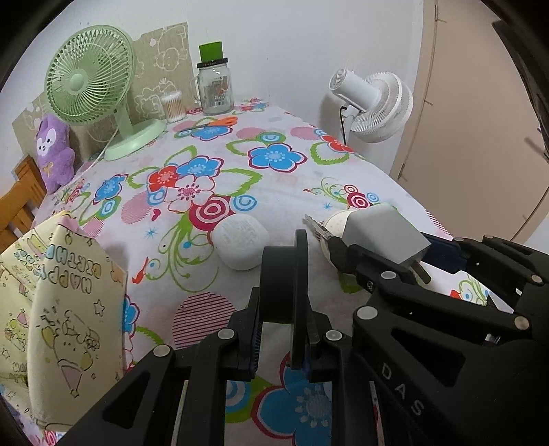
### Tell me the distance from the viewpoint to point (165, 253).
18.9 centimetres

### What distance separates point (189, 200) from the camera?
23.5 centimetres

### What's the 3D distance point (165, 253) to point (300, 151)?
23.2 centimetres

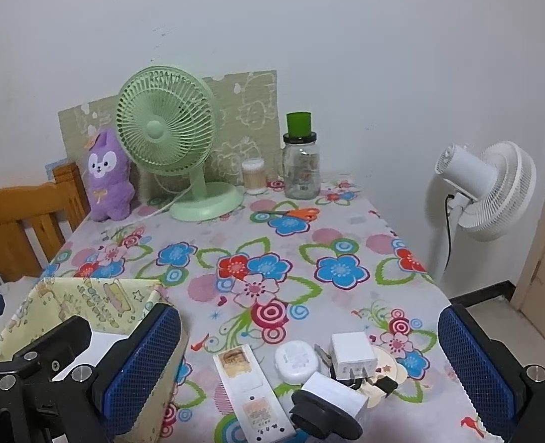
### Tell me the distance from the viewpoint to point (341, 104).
72.7 centimetres

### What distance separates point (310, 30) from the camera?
63.3 centimetres

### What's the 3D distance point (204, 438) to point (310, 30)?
78.7 centimetres

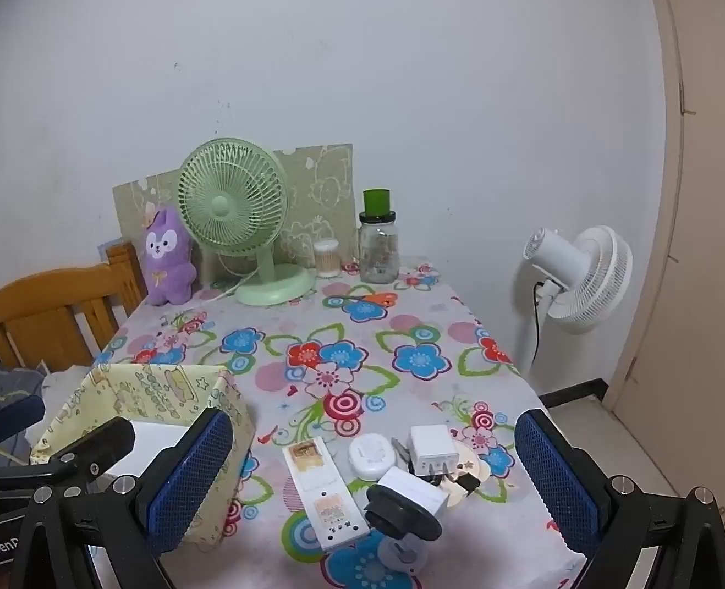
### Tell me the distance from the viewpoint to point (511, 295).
92.2 centimetres

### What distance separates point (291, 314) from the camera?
60.3 centimetres

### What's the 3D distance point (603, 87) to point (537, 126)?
30.4 centimetres

